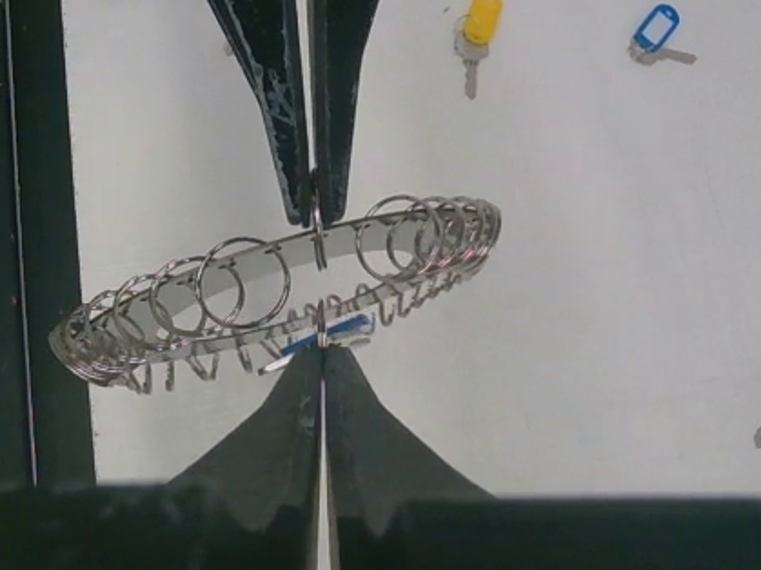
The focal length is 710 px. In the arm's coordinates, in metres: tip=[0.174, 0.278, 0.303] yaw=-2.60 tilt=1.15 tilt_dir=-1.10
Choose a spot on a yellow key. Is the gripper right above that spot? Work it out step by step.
Yellow key: pixel (480, 19)
Where the gripper would land: (255, 434)
Offset right in the image ≈ 0.155 m
Offset up in the image ≈ 0.293 m
Image right, in the arm's axes = (cos(yaw), sin(yaw)) = (cos(-2.60), sin(-2.60)) = (-0.857, -0.516)
Image up, in the arm's axes = (-sin(yaw), cos(yaw)) = (0.516, -0.857)
Move = offset right * image right + offset up * image up = 0.155 * (-0.857, -0.516) + 0.293 * (0.516, -0.857) = (0.018, -0.331) m
Target = tip + move = (0.174, 0.278) + (0.018, -0.331) = (0.192, -0.053) m
Distance to move = sqrt(0.018^2 + (-0.331)^2) = 0.331 m
Lined up (within 0.02 m)? 0.331 >= 0.02, so no
